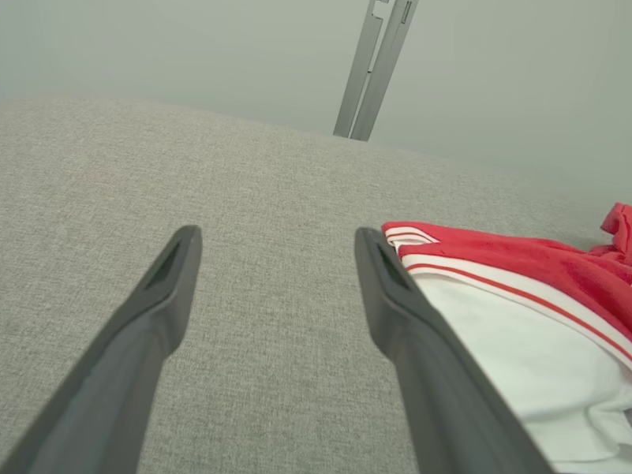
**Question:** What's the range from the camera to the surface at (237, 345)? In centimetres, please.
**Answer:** 20

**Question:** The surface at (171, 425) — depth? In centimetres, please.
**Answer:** 17

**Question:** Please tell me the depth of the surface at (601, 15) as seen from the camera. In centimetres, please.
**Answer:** 67

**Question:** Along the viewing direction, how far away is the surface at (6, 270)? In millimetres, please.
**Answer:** 197

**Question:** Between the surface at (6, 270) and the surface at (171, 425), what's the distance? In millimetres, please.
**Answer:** 132

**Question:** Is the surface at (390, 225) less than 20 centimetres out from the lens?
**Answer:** no

